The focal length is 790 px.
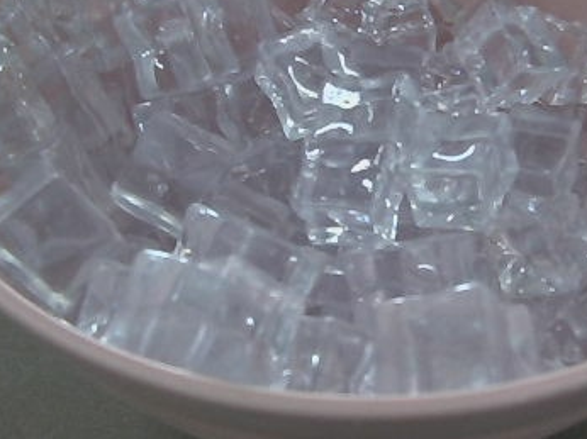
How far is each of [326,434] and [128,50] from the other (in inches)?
5.25

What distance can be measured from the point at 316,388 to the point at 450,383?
2.3 centimetres

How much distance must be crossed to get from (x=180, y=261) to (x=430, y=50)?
0.396ft

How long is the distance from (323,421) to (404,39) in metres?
0.145

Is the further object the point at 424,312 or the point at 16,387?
the point at 16,387

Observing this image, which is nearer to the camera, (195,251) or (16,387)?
(195,251)

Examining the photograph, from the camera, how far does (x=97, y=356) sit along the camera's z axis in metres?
0.122

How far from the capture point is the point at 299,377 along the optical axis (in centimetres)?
13.7

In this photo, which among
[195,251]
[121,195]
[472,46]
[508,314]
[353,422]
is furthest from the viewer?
[472,46]

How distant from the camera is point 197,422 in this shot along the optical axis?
136 millimetres

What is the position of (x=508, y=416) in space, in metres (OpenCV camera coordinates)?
(0.032, 0.030, 0.118)

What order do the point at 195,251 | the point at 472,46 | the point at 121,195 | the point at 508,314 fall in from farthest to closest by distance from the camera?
the point at 472,46
the point at 121,195
the point at 195,251
the point at 508,314

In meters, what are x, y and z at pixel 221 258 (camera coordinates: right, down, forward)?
(-0.014, 0.007, 0.153)

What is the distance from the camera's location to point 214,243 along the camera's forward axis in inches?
6.63

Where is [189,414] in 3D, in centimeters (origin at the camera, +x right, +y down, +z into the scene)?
(-1.7, 3.2, 13.2)

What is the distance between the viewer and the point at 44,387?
0.228 metres

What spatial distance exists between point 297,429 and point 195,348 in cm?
2.5

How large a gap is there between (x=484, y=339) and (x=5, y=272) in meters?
0.086

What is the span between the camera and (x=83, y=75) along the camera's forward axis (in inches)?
8.12

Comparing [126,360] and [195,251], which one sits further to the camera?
[195,251]

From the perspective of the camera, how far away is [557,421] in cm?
13.4

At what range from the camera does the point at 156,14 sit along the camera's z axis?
216 millimetres

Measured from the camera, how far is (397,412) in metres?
0.112
